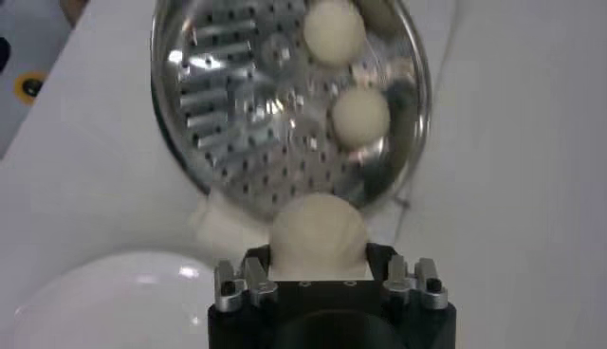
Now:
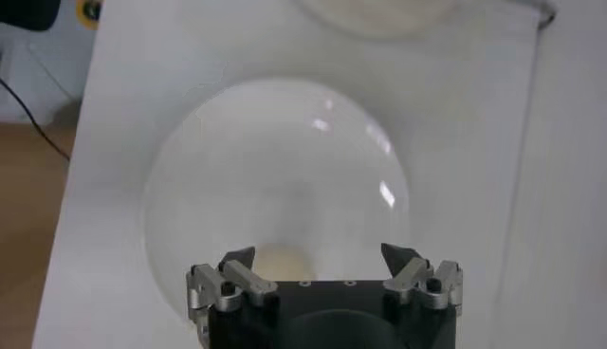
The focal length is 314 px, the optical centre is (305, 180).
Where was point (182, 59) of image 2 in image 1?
[66, 218]
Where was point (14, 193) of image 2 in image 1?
out of view
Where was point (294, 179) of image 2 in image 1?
[153, 329]
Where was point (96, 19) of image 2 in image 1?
[34, 96]
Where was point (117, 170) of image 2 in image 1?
out of view
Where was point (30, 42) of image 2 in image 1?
out of view
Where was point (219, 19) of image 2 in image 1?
[110, 185]
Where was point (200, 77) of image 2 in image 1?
[80, 235]
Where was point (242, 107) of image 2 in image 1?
[110, 269]
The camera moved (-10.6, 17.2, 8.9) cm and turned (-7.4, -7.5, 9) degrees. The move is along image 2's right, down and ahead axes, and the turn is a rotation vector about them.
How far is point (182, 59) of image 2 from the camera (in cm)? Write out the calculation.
Same point in image 1: (66, 218)
Lens distortion: small
With the camera's turn undone = (66, 218) rotated by (7.4, 7.5, -9) degrees = (133, 206)
Disparity in y = 206 − 59 = 147 px
Pixels from centre = 206 − 180 = 26 px
Depth = (focal length × move down − pixels from centre × move ahead) / disparity = (314 × 17.2 − 26 × 8.9) / 147 = (5400.8 − 231.4) / 147 = 5169.4 / 147 = 35.2 cm
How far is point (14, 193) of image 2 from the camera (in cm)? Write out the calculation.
Same point in image 1: out of view, so can't triangulate
Depth ≈ 91.7 cm
